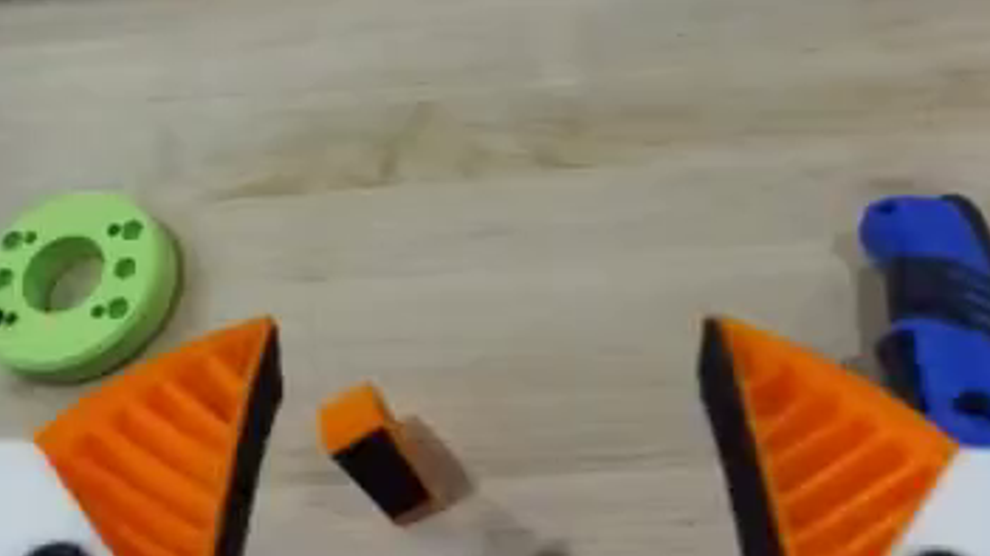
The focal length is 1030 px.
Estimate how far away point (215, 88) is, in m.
0.510
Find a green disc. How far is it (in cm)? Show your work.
Pixel: (57, 342)
Edge pixels: (1, 359), (145, 215)
Size in the image = √((145 - 1)² + (359 - 215)²) = 204 px
Actual size ≈ 8.5 cm
Distance from the camera = focal length · actual size / size in the image = 1030 · 8.5 / 204 = 42.9 cm
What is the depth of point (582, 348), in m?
0.415
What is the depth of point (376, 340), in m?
0.432
